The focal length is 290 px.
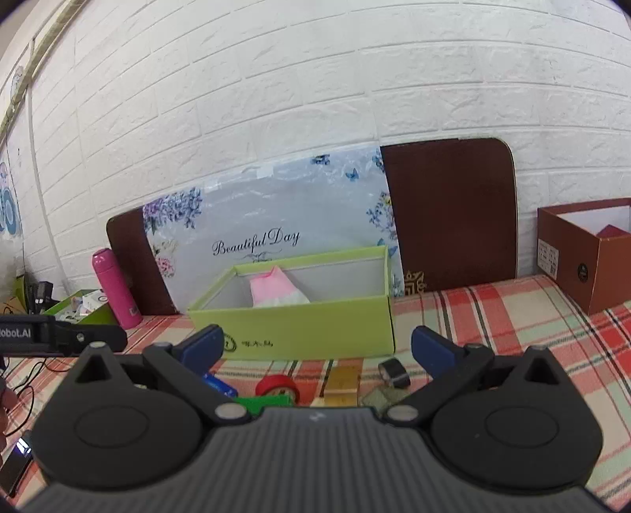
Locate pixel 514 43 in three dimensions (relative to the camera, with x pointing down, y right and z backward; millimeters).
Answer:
(-359, 336, -310)

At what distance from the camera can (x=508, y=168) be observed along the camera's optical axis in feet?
1.234

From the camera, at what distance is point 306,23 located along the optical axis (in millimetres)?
377

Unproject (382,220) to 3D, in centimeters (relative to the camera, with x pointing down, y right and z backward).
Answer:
(-5.4, 10.3, -44.7)

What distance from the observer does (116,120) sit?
503 millimetres

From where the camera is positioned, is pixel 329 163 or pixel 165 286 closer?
pixel 329 163

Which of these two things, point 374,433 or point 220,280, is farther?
point 220,280

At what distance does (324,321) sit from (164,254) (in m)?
0.400

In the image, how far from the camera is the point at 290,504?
1.28 inches

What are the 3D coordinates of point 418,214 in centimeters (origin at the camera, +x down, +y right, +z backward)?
(-6.3, 15.8, -43.3)

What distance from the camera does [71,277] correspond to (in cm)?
72.4

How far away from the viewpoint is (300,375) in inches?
13.74

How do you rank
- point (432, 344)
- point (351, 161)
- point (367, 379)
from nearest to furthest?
point (432, 344) < point (367, 379) < point (351, 161)

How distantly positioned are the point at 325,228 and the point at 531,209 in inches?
14.52

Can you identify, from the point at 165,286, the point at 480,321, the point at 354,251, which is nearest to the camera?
the point at 480,321

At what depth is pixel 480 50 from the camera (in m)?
0.335

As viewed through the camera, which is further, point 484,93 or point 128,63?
point 128,63

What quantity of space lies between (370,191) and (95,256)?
60.8cm

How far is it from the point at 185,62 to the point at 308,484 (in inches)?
24.44

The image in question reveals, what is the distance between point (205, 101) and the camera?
0.457m

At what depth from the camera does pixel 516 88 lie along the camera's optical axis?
34.2 centimetres

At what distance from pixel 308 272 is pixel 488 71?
46.3cm

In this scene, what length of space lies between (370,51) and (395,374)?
1.507 ft
